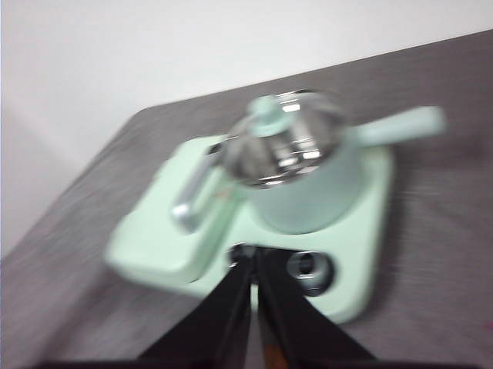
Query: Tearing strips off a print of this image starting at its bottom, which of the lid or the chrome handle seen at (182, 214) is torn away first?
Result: The chrome handle.
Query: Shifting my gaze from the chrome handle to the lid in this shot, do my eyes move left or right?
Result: Right.
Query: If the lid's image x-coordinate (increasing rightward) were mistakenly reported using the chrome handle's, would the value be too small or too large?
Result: Too small.
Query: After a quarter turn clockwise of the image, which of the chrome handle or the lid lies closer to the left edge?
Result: The chrome handle.
